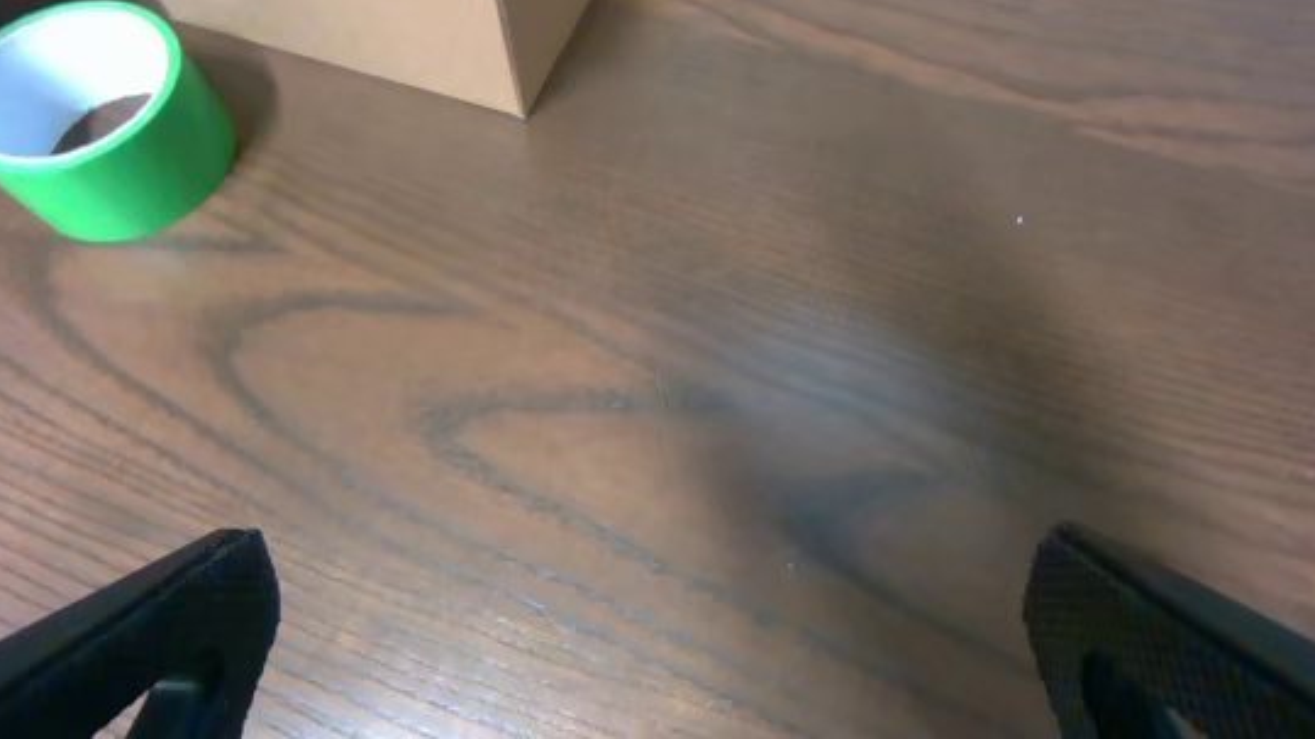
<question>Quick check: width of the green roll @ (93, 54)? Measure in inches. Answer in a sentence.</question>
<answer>To grasp the green roll @ (93, 54), the gripper must open about 3.9 inches.</answer>
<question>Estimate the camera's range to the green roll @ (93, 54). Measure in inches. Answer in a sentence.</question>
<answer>The green roll @ (93, 54) is at a depth of 13.4 inches.</answer>
